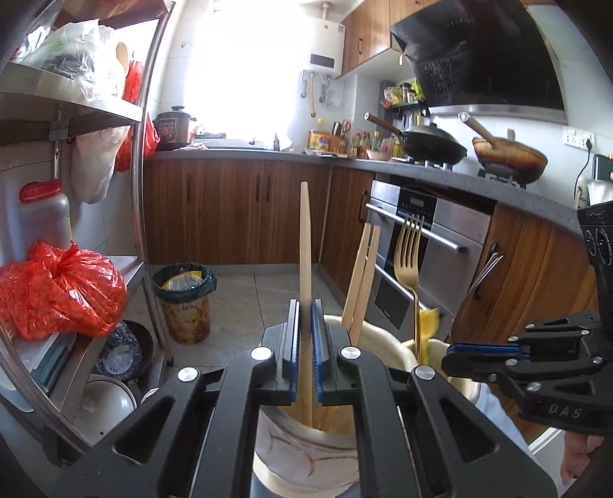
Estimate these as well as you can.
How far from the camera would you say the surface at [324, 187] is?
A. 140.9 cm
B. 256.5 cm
A
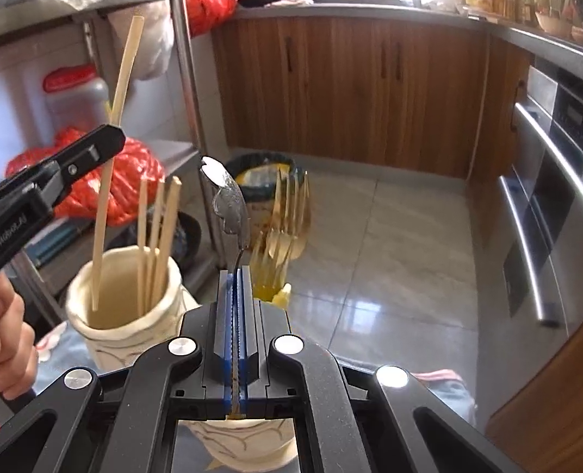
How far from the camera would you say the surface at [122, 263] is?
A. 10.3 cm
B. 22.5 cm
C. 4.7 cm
B
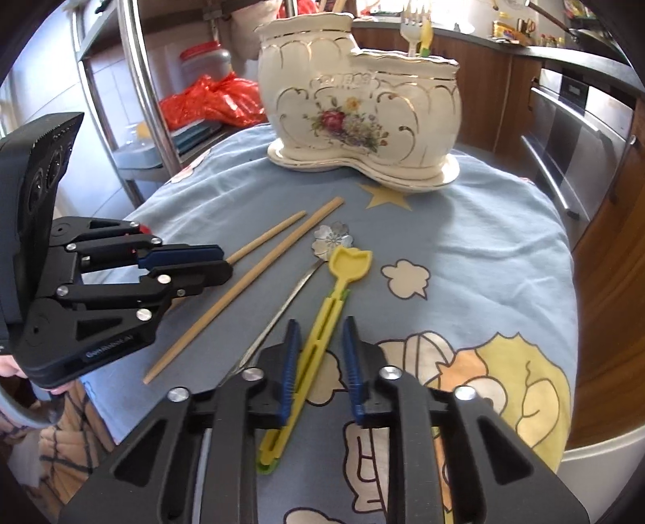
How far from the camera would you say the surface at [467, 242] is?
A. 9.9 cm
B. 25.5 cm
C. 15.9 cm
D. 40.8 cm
C
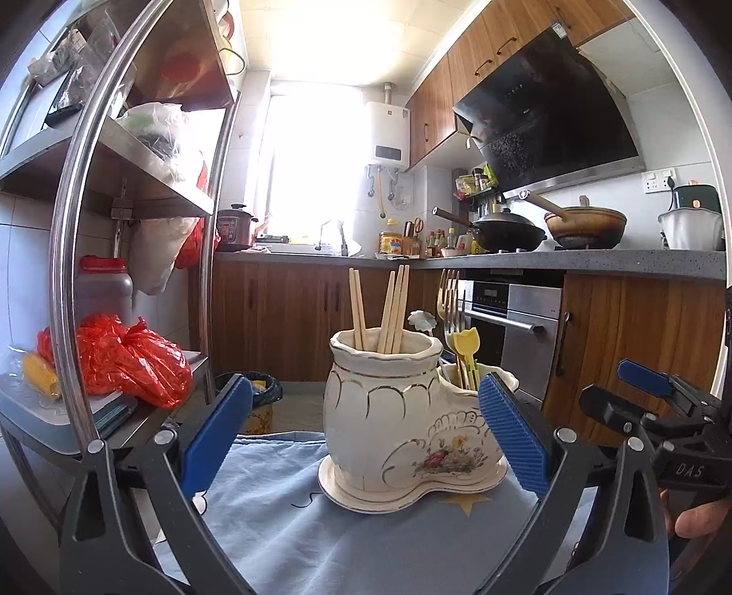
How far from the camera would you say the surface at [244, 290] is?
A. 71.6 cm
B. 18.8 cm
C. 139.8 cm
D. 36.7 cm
C
